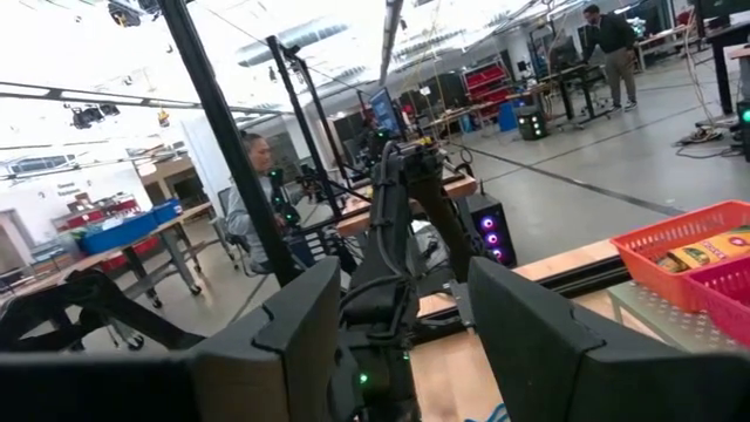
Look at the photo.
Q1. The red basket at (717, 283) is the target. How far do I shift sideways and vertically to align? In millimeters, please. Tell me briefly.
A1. To face the red basket at (717, 283) head-on, the hand should translate 321mm right and 140mm down.

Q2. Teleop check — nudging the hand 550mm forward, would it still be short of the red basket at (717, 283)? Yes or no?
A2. No

